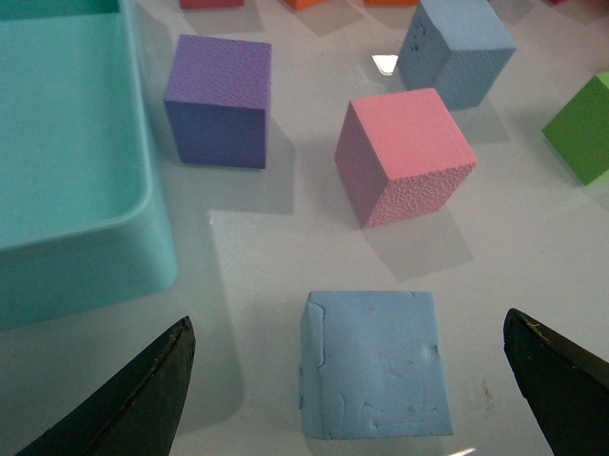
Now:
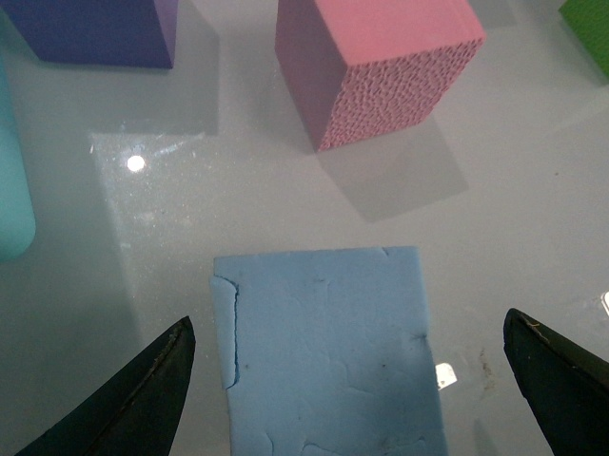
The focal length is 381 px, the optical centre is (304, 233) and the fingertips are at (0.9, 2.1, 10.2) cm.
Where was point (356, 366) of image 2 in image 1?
[394, 361]
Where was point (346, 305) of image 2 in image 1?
[388, 324]
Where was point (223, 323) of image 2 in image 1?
[316, 329]
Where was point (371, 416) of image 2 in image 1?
[403, 392]
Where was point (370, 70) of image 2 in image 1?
[403, 182]
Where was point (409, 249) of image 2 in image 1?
[427, 293]
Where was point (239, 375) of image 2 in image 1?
[325, 360]
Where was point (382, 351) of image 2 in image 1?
[409, 354]
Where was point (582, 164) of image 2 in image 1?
[562, 245]
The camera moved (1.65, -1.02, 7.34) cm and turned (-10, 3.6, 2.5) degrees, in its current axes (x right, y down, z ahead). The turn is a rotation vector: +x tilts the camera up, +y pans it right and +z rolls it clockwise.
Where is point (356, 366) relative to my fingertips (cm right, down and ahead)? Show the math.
Same point in image 1: (394, 361)
Lens distortion: small
Corrected for the turn = (394, 361) rotated by (10, -3.6, -2.5) degrees = (370, 286)
Disparity in y = 286 - 366 = -80 px
Pixels from centre = 286 - 233 = 53 px
Depth = (focal length * move down - pixels from centre * move ahead) / disparity = (381 * (-1.02) - 53 * 7.34) / (-80) = (-388.62 - 389.02) / (-80) = -777.64 / (-80) = 9.7 cm
Right of the camera = (x - centre x) * depth / focal length = (356 - 304) * 9.7 / 381 = 1.3 cm
Down from the camera = (y - centre y) * depth / focal length = (366 - 233) * 9.7 / 381 = 3.4 cm
Offset = (right, down, depth) - fingertips = (1.3, 3.4, 9.7) - (0.9, 2.1, 10.2) = (0.4, 1.3, -0.5) cm
Between the fingers? yes
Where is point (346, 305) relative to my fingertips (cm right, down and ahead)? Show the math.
Same point in image 1: (388, 324)
Lens distortion: small
Corrected for the turn = (388, 324) rotated by (10, -3.6, -2.5) degrees = (364, 252)
Disparity in y = 252 - 305 = -53 px
Pixels from centre = 252 - 233 = 19 px
Depth = (focal length * move down - pixels from centre * move ahead) / disparity = (381 * (-1.02) - 19 * 7.34) / (-53) = (-388.62 - 139.46) / (-53) = -528.08 / (-53) = 10.0 cm
Right of the camera = (x - centre x) * depth / focal length = (346 - 304) * 10.0 / 381 = 1.1 cm
Down from the camera = (y - centre y) * depth / focal length = (305 - 233) * 10.0 / 381 = 1.9 cm
Offset = (right, down, depth) - fingertips = (1.1, 1.9, 10.0) - (0.9, 2.1, 10.2) = (0.2, -0.2, -0.2) cm
Between the fingers? yes
